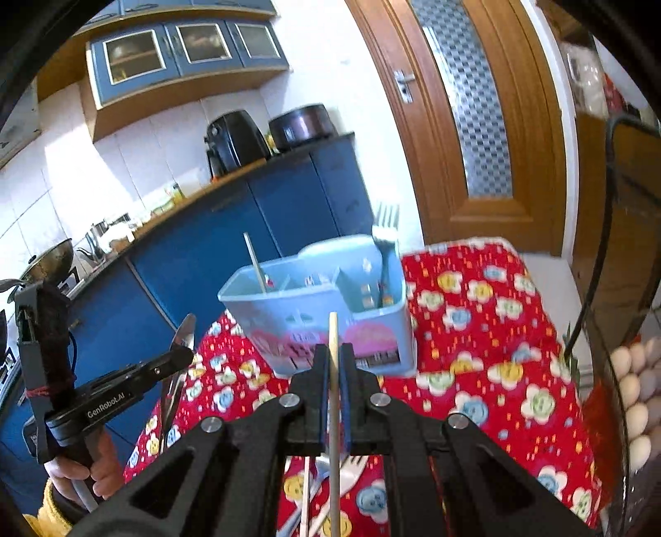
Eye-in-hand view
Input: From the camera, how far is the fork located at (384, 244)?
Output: About 23 cm.
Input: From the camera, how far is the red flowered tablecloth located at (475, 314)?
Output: About 29 cm.
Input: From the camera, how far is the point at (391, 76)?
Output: About 89 cm.
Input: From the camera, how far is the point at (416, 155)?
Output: About 113 cm.
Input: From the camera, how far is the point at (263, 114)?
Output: About 134 cm.
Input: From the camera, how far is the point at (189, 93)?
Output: About 80 cm.
